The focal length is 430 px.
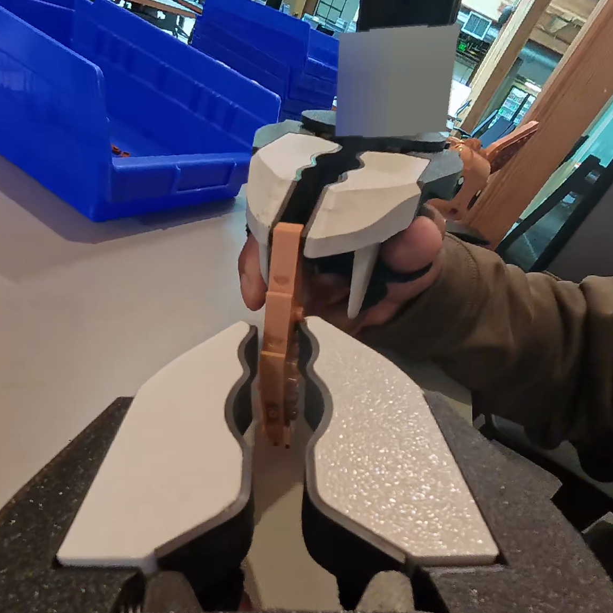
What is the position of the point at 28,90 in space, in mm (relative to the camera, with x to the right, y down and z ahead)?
(-186, -141, 292)

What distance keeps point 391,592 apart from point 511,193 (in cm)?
185.4

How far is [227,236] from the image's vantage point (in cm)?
38.9

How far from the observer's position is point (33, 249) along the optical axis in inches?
10.40

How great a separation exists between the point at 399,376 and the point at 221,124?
16.81 inches

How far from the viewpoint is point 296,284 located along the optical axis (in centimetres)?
13.1

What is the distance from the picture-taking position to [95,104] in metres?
0.266

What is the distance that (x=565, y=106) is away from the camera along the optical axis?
61.57 inches

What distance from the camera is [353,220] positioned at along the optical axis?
5.44 inches

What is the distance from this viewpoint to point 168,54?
1.530 ft

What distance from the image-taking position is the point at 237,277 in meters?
0.339

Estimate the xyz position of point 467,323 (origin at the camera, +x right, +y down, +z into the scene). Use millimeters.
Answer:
(116, 14, 321)

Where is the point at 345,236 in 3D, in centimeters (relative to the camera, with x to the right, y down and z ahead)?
(1.1, -2.0, 13.5)

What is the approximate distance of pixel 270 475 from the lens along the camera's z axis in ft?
0.652
